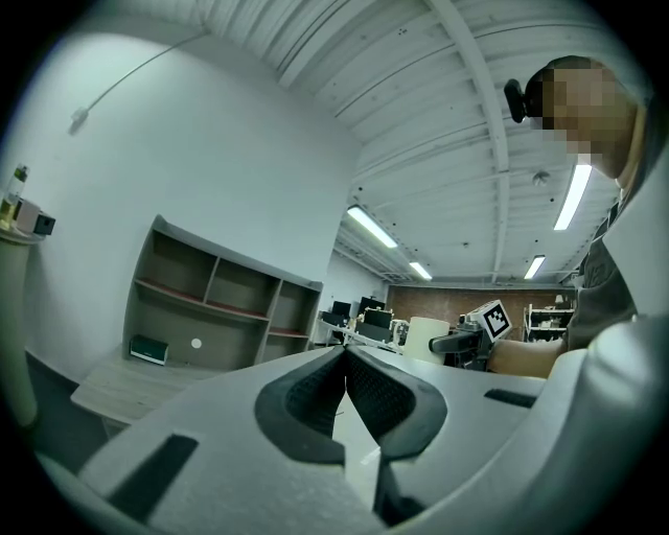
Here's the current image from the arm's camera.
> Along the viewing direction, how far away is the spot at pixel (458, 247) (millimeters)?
I'd estimate 2955 millimeters.
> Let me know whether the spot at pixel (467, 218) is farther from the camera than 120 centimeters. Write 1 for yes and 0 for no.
1
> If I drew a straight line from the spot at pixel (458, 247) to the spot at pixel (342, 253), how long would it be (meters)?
The distance is about 2.834 meters.
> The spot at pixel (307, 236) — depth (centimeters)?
Around 104.3 centimeters.
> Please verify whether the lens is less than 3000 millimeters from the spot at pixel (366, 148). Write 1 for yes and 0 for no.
1
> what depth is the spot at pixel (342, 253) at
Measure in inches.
The spot at pixel (342, 253) sits about 167.6 inches away.
